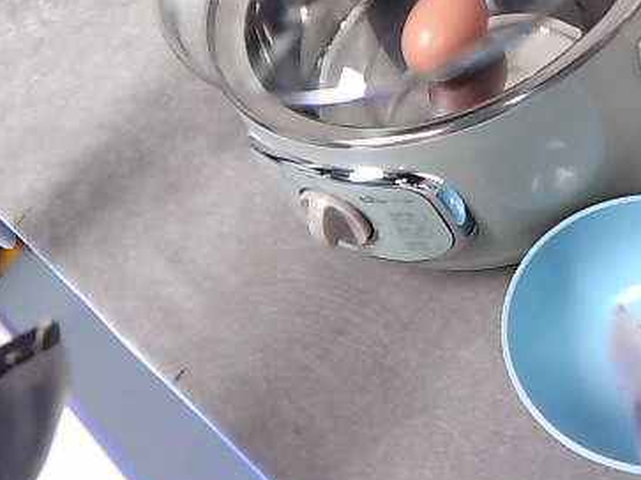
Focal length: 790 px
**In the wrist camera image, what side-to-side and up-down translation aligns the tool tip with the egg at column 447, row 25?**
52 millimeters to the right / 3 millimeters up

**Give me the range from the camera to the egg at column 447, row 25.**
around 412 millimeters

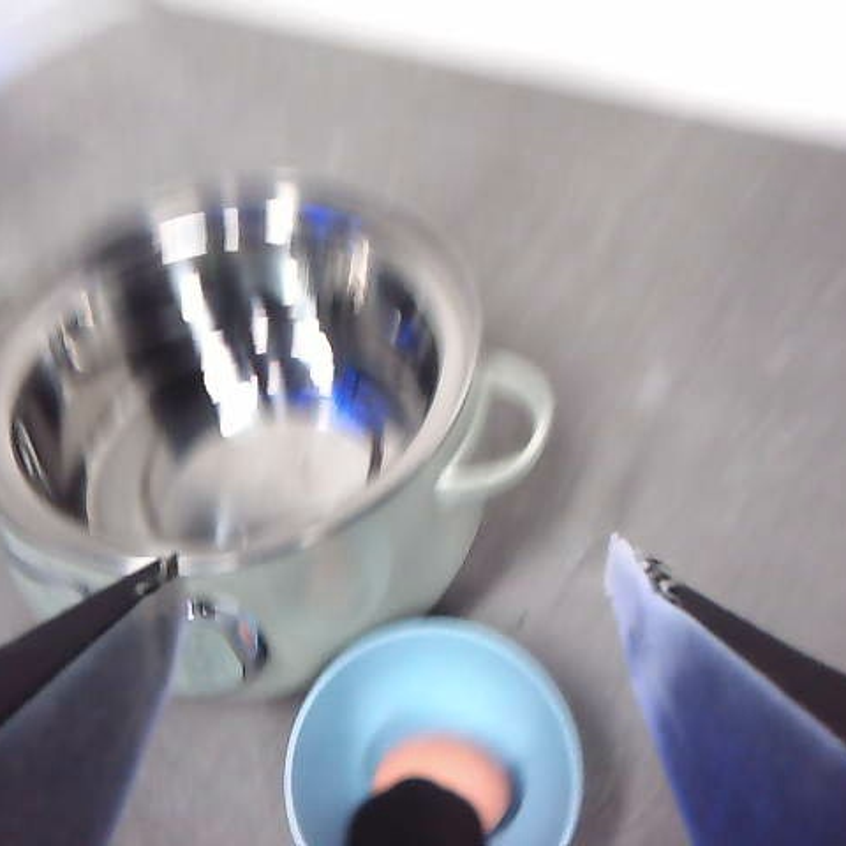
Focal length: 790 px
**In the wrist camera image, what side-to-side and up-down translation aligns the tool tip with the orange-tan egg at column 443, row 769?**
17 millimeters to the right / 188 millimeters down

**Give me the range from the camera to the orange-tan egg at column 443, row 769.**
around 339 millimeters

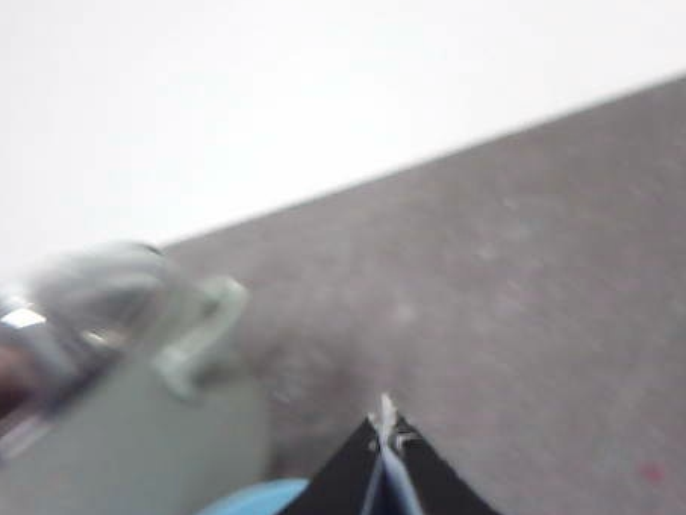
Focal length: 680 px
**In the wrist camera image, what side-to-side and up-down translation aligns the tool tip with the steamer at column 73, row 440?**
130 millimeters to the left / 85 millimeters down

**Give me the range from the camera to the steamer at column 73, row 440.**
around 286 millimeters

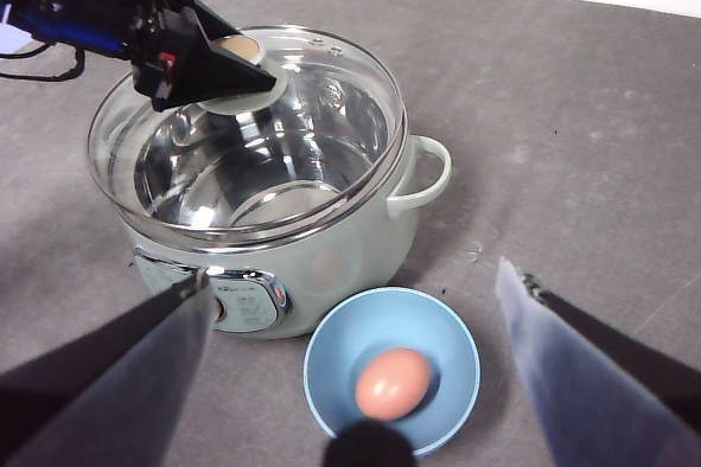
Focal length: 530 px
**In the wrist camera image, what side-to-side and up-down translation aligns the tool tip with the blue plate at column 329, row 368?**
23 millimeters to the left / 200 millimeters down

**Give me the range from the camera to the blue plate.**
around 396 millimeters

